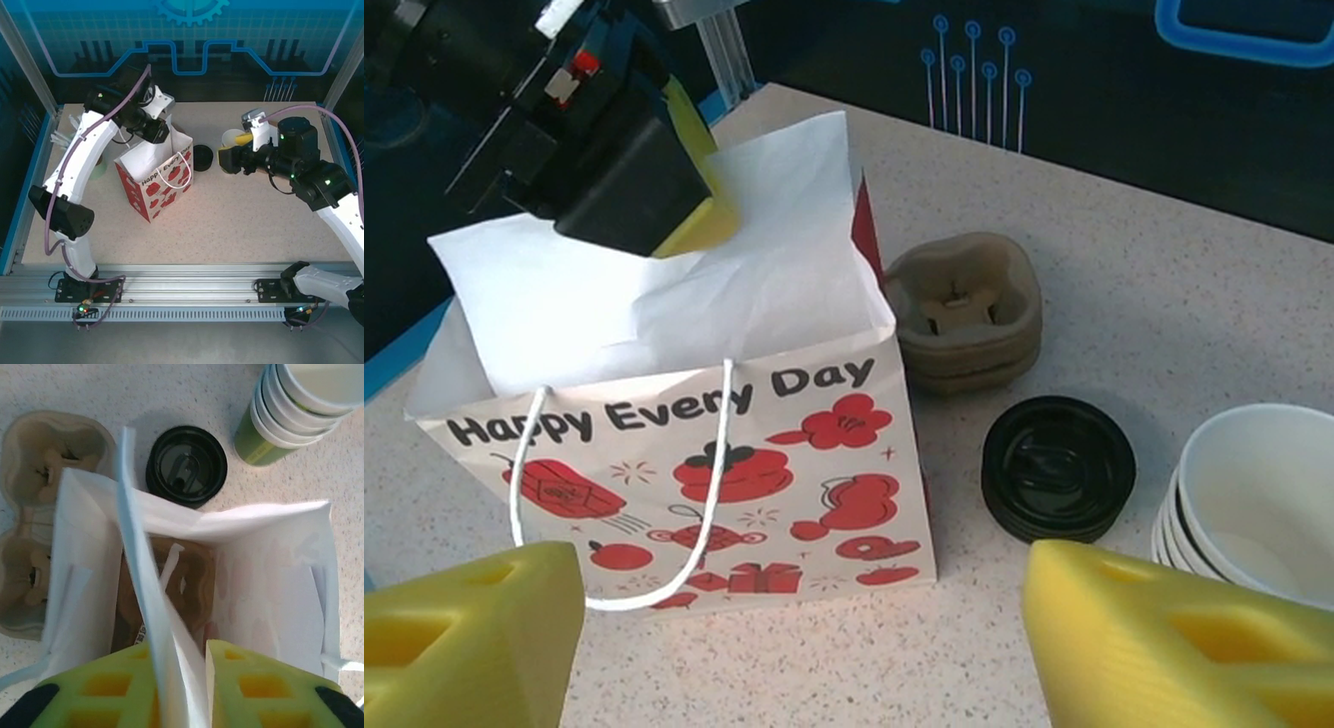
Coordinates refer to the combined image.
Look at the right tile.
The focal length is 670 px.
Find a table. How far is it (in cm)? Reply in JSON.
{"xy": [1078, 234], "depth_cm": 61.1}
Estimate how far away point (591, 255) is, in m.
0.302
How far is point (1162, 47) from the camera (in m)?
0.534
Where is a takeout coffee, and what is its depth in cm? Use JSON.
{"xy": [1058, 468], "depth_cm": 43.2}
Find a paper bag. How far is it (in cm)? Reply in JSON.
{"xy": [754, 421], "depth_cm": 28.9}
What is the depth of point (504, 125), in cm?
20.3
